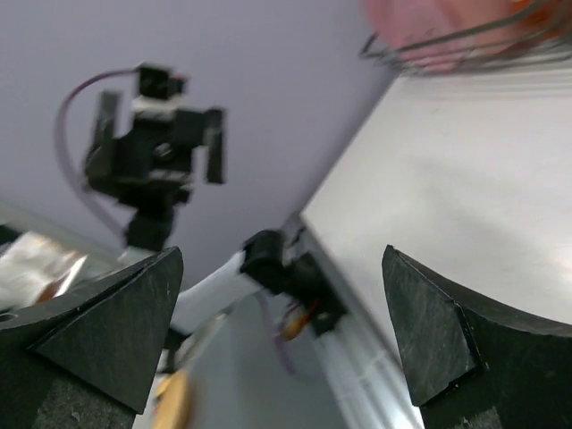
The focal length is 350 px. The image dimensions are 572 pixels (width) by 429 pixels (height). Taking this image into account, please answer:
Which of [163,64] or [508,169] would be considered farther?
[163,64]

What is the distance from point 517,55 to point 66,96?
78.9cm

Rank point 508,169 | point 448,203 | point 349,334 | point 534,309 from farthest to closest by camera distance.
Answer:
point 349,334, point 448,203, point 508,169, point 534,309

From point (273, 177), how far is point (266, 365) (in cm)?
41.4

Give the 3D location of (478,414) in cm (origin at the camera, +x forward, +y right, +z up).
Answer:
(7.4, 4.0, -4.3)

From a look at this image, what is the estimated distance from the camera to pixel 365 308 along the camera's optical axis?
1.621 ft

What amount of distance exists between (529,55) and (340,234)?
0.39 m

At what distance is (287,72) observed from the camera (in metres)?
0.77

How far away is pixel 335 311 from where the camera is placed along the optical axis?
0.53m

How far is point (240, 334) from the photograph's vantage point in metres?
0.79

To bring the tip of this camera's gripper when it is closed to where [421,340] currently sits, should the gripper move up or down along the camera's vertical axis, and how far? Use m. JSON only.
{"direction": "down", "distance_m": 0.019}

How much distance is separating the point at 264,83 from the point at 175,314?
503mm

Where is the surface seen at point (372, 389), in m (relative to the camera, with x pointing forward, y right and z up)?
(0.411, 0.093, -0.208)

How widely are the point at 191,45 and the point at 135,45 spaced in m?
0.11

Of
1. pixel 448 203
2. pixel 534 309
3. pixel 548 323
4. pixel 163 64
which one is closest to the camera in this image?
pixel 548 323

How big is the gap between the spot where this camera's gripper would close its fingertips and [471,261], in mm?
316

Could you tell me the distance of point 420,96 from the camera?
2.130 ft

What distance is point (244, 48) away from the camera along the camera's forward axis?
73.1 cm

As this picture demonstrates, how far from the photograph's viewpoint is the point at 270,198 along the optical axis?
2.806ft

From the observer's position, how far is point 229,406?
669 mm

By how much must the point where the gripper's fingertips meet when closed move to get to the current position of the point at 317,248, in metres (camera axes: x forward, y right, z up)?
(0.538, 0.054, -0.051)

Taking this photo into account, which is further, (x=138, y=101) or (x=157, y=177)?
(x=138, y=101)

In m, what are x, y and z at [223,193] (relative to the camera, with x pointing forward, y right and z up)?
(0.825, -0.162, 0.045)

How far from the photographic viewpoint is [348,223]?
646mm

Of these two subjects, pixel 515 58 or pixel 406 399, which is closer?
pixel 406 399

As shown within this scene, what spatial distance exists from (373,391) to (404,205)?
0.873ft

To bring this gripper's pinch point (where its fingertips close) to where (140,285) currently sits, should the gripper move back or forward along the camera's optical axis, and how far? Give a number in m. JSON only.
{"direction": "back", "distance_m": 0.040}
